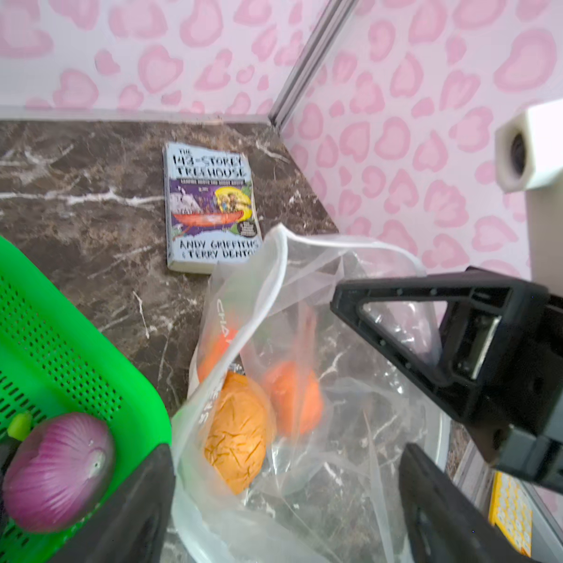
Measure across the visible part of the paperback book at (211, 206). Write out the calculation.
Real size ≈ 13.3 cm
Edges: (165, 209), (255, 205)
Apparent size = √((255 − 165)² + (209 − 205)²) = 90 px
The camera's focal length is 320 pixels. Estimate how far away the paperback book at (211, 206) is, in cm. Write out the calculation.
Distance from the camera = focal length × real size ÷ apparent size = 320 × 13.3 ÷ 90 = 47.3 cm
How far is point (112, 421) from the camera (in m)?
0.270
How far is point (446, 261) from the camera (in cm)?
59.4
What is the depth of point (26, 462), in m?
0.217
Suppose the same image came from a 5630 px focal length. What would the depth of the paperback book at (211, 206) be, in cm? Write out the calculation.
Distance from the camera = focal length × real size ÷ apparent size = 5630 × 13.3 ÷ 90 = 832.0 cm
